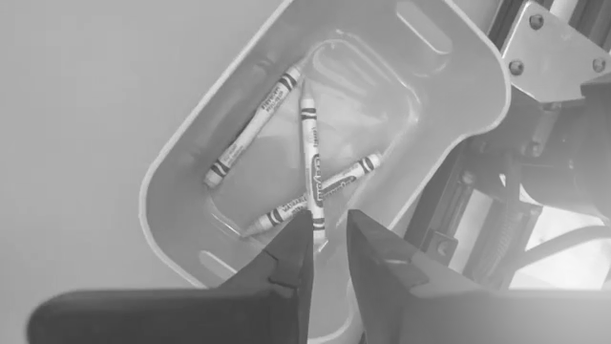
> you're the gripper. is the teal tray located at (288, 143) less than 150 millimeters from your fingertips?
yes
